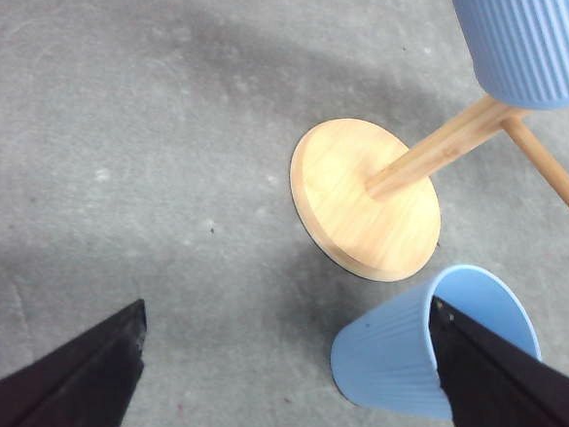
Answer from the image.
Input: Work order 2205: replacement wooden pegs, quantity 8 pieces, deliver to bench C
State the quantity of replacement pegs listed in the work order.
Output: 8 pieces
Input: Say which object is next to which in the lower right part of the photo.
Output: A blue cup next to the stand's base
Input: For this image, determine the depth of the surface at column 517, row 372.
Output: roughly 8.7 centimetres
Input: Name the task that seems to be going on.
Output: Hanging cups on a stand
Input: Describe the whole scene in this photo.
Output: A wooden stand with a round base and pegs is on a grey, worn-looking surface, with a ribbed blue cup at its upper end, partly out of view. Another blue cup is at the lower right, with one dark gripper finger reaching into its opening. The other gripper finger is at the lower left.
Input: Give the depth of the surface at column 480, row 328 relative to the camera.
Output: roughly 10.9 centimetres
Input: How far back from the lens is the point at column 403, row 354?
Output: roughly 23.1 centimetres
